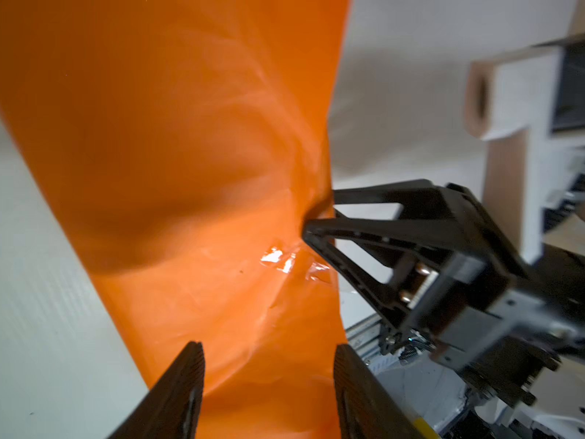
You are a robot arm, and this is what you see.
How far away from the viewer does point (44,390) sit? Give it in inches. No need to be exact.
7in
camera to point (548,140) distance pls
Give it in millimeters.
117mm
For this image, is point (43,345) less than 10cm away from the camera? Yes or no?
No
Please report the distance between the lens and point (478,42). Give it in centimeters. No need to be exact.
30cm
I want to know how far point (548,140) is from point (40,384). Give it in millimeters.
341mm
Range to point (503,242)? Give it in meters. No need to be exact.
0.14m
